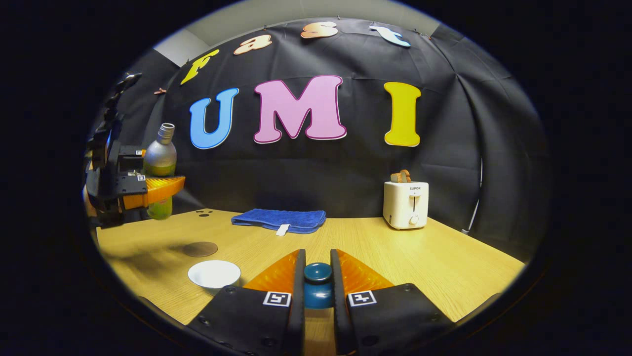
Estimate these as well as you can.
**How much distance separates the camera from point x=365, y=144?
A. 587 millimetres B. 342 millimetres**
A. 587 millimetres

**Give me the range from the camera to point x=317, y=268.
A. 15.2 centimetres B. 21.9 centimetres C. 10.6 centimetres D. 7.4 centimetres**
C. 10.6 centimetres

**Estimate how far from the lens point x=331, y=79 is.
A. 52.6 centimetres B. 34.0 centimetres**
A. 52.6 centimetres

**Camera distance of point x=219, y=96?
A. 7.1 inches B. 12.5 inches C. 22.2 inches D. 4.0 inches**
C. 22.2 inches

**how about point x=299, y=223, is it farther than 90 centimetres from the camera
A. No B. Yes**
A. No

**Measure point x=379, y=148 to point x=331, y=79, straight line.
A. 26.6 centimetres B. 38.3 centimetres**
B. 38.3 centimetres

